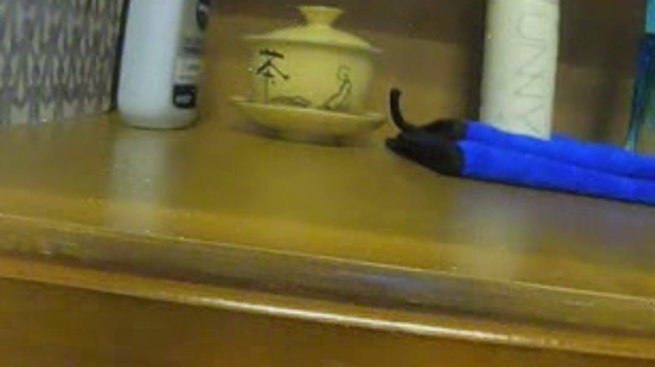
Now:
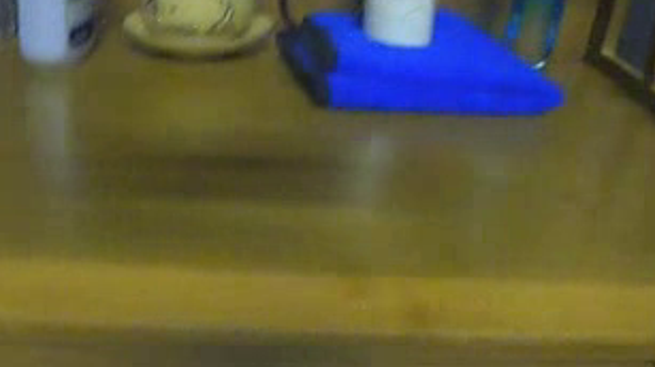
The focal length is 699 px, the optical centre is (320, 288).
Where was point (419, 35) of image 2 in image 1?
[540, 131]
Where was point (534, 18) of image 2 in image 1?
out of view
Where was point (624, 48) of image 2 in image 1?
out of view
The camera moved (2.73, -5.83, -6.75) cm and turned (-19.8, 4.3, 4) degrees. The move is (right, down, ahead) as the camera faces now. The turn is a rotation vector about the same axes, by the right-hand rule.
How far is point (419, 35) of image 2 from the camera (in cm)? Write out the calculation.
Match in image 1: (540, 131)
Lens distortion: too large to triangulate
Estimated depth ≈ 39.6 cm
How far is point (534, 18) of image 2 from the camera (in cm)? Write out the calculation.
Match in image 1: out of view, so can't triangulate
Estimated depth ≈ 39.4 cm
